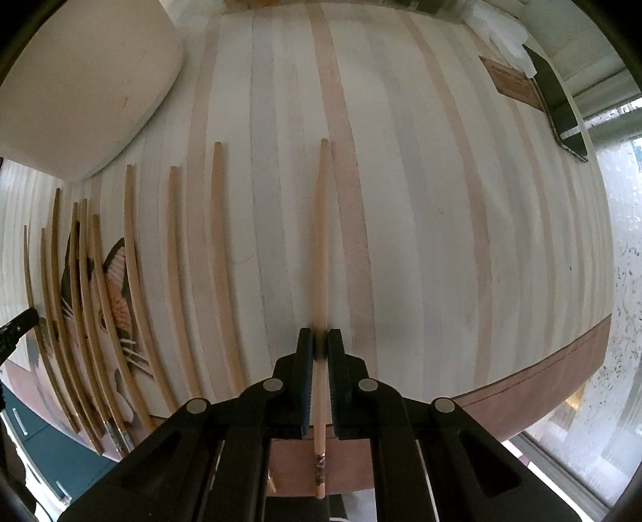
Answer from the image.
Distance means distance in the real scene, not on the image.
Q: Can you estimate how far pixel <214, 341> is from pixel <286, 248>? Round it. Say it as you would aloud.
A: Six centimetres.
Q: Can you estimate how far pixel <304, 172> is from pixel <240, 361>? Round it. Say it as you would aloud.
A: Eleven centimetres.
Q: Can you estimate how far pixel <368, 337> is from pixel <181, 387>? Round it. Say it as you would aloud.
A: Twelve centimetres.
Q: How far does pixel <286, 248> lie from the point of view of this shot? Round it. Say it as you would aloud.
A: Twelve centimetres.
